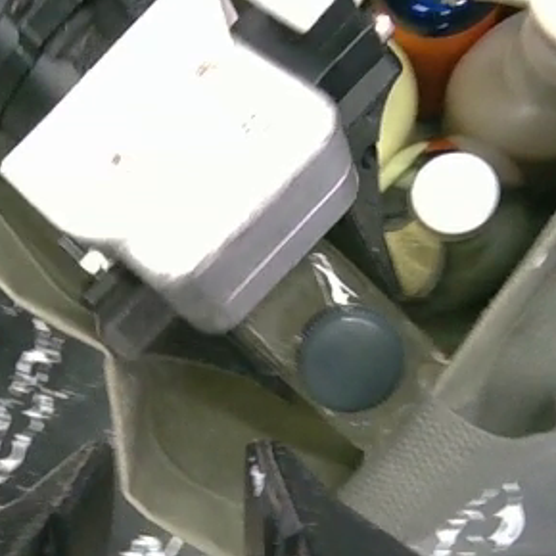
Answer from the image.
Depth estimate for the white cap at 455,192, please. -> 28 centimetres.
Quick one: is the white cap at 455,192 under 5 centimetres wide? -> Yes.
